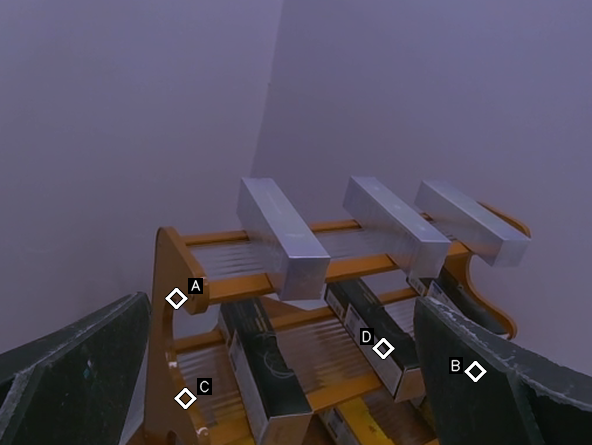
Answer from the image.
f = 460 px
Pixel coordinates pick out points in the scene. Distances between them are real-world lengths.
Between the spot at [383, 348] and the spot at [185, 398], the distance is 216 mm.
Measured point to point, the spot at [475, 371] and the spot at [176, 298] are 343 mm apart.
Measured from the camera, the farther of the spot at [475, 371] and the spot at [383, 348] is the spot at [383, 348].
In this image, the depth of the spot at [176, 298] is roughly 404 mm.
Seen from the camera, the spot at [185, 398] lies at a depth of 415 mm.
